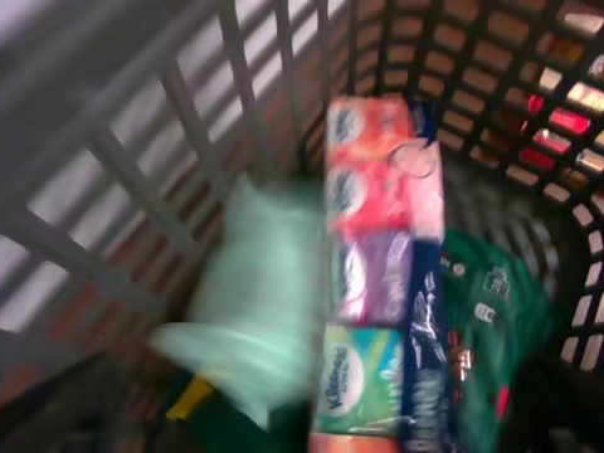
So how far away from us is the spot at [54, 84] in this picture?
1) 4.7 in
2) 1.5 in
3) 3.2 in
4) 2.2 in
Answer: 1
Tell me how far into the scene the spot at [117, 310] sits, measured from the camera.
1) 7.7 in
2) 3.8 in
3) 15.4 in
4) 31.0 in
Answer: 1
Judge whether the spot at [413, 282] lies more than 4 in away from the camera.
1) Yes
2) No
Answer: 1
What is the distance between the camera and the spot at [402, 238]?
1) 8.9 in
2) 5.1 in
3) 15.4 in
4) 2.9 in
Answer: 1
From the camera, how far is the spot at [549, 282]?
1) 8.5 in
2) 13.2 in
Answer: 2
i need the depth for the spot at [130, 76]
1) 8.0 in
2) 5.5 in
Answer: 2
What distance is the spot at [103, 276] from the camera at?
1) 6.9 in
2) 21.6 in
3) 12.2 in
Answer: 1
